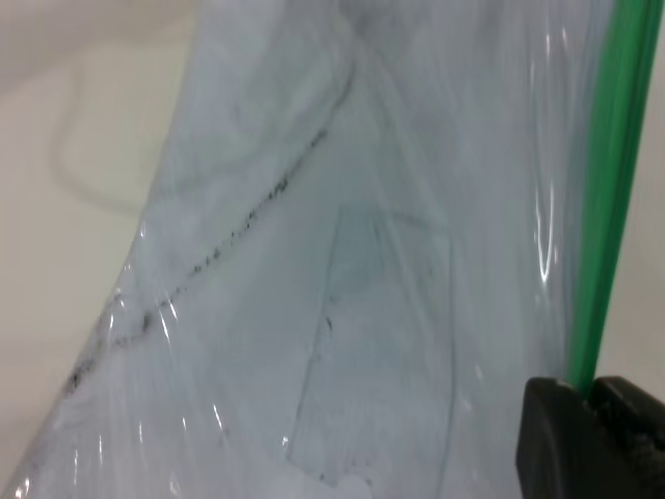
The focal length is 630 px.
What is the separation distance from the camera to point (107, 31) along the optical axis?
0.349 m

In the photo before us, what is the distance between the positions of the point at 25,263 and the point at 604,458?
275mm

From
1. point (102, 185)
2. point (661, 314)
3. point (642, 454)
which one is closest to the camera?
point (642, 454)

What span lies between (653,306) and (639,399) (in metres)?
0.168

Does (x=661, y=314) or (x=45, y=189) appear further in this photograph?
(x=45, y=189)

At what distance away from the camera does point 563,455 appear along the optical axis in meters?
0.097

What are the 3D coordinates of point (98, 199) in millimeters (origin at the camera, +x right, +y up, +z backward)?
(-112, 27, -310)

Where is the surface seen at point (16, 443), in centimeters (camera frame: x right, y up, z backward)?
(-13.2, -8.0, -27.1)

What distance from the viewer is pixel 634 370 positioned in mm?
255

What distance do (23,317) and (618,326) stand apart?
0.260 metres

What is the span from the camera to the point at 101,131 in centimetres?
32.5

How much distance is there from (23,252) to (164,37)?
0.137 m

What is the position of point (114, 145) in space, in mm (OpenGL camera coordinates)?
(-107, 56, -322)

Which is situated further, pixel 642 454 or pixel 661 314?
pixel 661 314

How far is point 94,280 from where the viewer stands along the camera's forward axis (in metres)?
0.297

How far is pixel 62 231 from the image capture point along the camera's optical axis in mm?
305

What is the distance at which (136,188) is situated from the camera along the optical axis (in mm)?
313

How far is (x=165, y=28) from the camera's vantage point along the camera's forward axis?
1.148ft

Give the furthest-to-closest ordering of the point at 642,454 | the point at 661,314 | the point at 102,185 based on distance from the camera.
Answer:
the point at 102,185, the point at 661,314, the point at 642,454

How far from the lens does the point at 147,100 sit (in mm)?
332

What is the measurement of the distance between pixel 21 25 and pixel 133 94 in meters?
0.089

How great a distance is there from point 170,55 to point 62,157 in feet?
0.260
